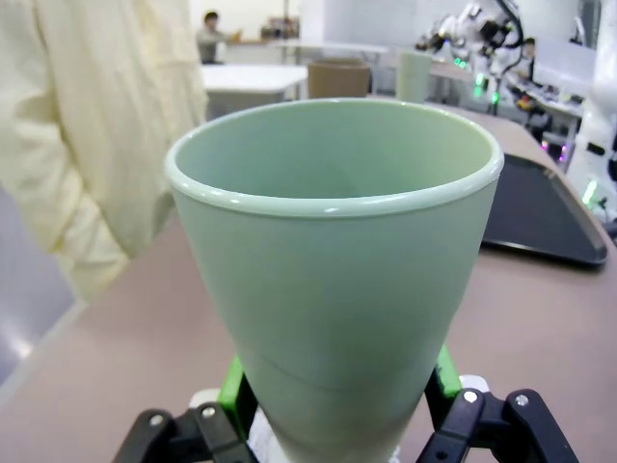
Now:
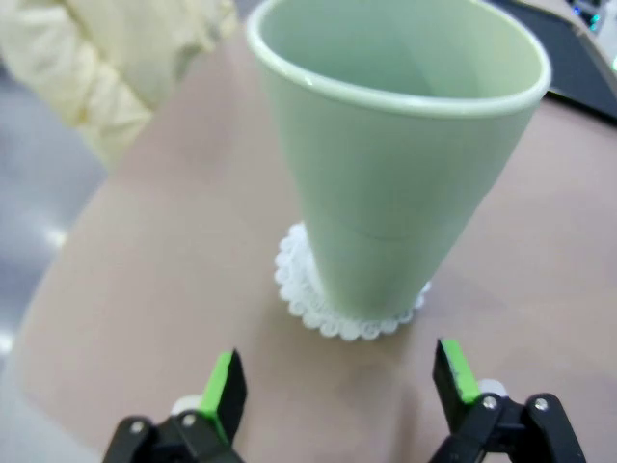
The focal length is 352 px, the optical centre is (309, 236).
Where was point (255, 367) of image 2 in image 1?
out of view
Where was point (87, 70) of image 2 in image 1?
[69, 199]
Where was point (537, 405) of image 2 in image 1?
on the gripper
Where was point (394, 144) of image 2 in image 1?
moved
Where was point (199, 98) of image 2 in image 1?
[172, 259]
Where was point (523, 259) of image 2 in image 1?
hidden
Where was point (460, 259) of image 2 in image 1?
hidden
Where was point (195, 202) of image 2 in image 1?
[159, 372]
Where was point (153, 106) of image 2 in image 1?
[130, 249]
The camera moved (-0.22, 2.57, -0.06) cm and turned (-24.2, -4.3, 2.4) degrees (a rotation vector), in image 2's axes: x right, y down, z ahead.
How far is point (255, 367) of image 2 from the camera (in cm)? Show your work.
Match in image 1: out of view, so can't triangulate
Depth ≈ 19.1 cm
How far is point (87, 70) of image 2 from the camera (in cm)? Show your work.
Match in image 1: (69, 199)
Lens distortion: too large to triangulate
Depth ≈ 41.6 cm
